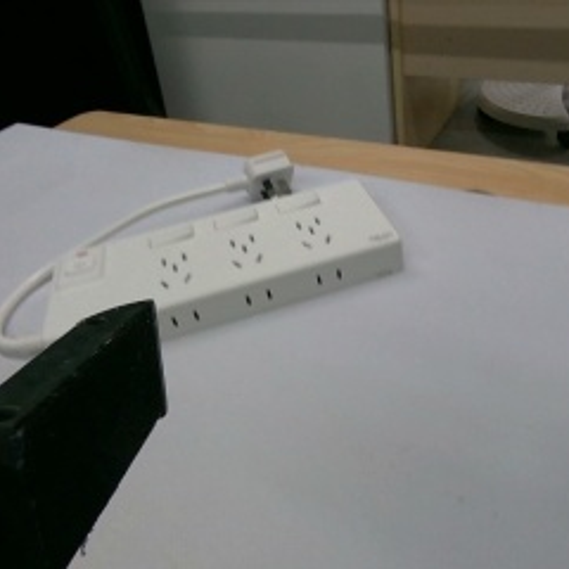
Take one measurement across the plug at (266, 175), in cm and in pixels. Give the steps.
Real size ≈ 3.4 cm
Opposite edges: (247, 175), (290, 175)
Size in the image = 290 - 247 = 43 px
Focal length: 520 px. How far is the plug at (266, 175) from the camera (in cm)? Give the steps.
Distance from the camera = focal length × real size / size in the image = 520 × 3.4 / 43 = 41.1 cm
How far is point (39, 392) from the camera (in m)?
0.06
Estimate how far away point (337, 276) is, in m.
0.32
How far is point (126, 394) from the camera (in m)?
0.08
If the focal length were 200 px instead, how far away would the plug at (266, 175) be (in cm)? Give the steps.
Distance from the camera = focal length × real size / size in the image = 200 × 3.4 / 43 = 15.8 cm
